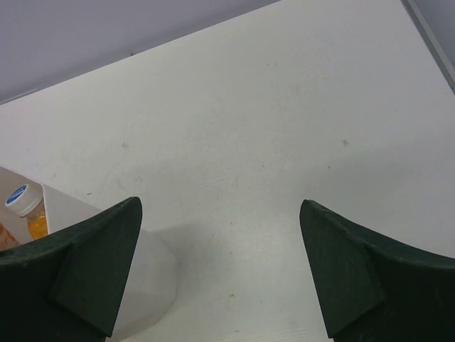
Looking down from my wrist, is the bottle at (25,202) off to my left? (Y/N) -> Y
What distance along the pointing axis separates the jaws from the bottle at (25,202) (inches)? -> approx. 3.0in
